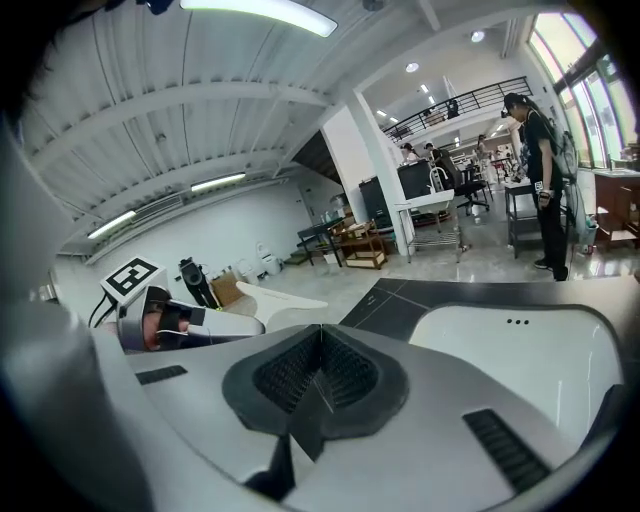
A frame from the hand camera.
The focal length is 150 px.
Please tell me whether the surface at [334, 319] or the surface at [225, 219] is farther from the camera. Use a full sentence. Of the pair the surface at [334, 319] and the surface at [225, 219], the one farther out is the surface at [225, 219].
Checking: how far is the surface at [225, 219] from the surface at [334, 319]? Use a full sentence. The estimated distance from the surface at [334, 319] to the surface at [225, 219] is 3.95 m.
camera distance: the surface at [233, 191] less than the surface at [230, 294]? nope
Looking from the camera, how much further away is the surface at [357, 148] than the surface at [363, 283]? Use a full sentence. Depth-wise, the surface at [357, 148] exceeds the surface at [363, 283] by 0.82 m.
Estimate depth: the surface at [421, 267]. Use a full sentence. The surface at [421, 267] lies at roughly 1.73 m from the camera.
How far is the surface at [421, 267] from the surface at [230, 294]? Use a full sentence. As the crow flies, the surface at [421, 267] to the surface at [230, 294] is 3.71 m.
